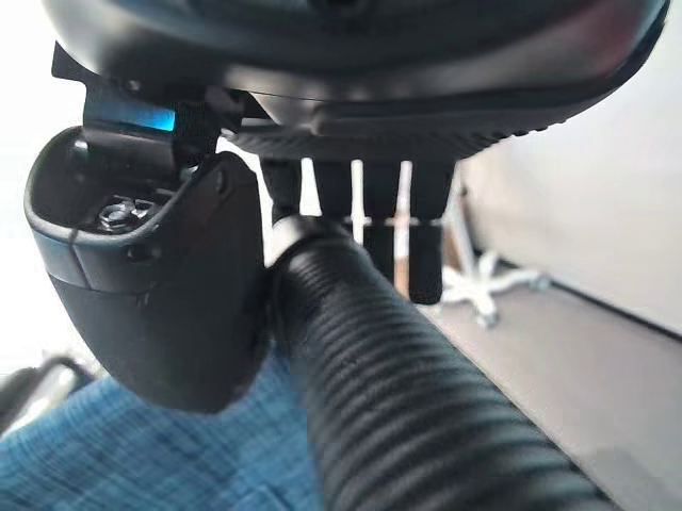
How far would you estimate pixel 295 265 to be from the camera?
0.084 metres

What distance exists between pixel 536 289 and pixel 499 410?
55.56 inches

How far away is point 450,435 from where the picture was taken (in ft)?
0.140

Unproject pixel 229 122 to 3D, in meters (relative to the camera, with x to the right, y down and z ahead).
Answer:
(-0.022, -0.029, 0.065)

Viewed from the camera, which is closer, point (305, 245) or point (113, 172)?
point (113, 172)

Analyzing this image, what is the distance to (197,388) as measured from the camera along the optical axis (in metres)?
0.074

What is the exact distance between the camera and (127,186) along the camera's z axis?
0.199 ft

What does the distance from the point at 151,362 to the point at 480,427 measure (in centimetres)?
6.3

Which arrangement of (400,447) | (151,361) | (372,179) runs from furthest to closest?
(372,179) → (151,361) → (400,447)

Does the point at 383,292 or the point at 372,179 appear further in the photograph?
the point at 372,179

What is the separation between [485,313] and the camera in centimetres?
126.5

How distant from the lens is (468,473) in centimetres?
4.0

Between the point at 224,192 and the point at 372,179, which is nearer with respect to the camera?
the point at 224,192

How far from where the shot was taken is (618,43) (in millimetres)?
47

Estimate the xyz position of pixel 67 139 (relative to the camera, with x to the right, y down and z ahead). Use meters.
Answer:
(-0.052, -0.024, 0.061)

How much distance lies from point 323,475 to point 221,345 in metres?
0.036

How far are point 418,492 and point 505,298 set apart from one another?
54.99 inches

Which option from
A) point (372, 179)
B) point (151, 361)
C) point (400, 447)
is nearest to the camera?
point (400, 447)

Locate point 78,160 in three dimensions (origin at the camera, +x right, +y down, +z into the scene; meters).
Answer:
(-0.050, -0.020, 0.061)

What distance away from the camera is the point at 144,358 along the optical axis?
0.216 feet

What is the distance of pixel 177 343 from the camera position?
0.065 meters

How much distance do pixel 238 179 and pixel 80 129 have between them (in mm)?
31
